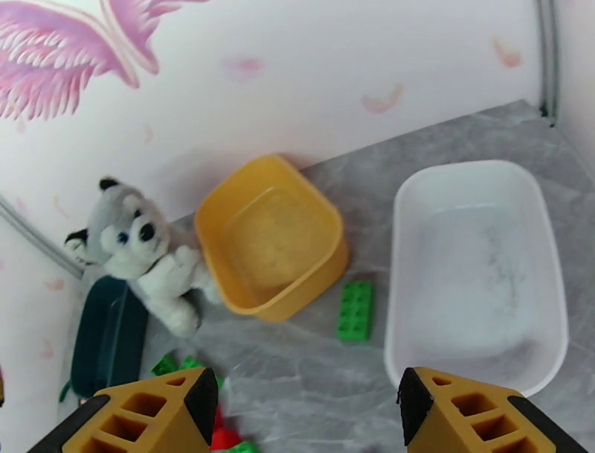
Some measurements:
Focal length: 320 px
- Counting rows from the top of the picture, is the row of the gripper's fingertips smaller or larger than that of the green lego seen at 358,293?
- larger
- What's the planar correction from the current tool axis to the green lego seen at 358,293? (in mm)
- right: 55 mm and down: 128 mm
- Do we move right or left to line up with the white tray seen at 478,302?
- right
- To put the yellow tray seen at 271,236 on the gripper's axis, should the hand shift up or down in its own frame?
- down
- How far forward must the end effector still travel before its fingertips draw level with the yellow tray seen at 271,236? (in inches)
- 13.5 in
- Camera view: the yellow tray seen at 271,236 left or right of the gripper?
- left
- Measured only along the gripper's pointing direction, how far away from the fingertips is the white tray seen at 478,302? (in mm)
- 156 mm
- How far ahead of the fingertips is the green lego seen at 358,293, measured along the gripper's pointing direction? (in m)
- 0.204 m
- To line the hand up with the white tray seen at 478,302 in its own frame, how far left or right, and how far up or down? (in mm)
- right: 177 mm and down: 111 mm
